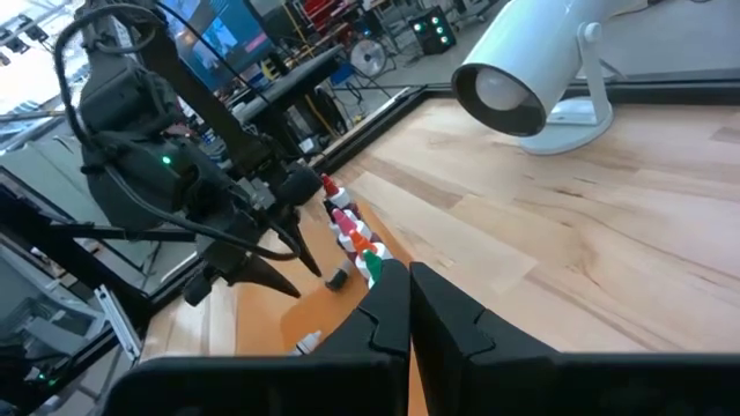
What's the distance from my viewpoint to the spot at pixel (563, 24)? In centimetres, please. 35.3
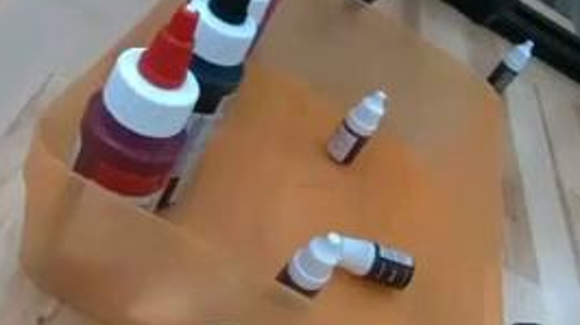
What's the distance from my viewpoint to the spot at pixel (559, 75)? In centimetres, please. 74.8
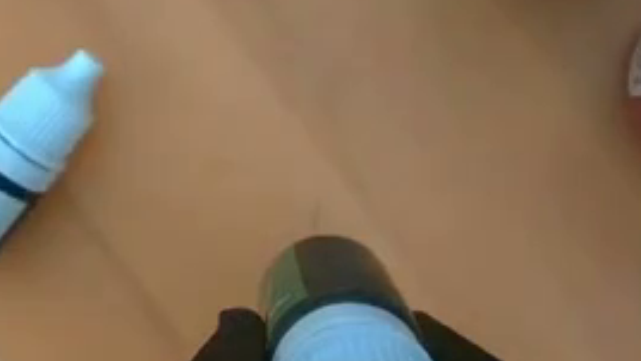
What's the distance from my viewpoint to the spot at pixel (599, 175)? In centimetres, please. 15.2
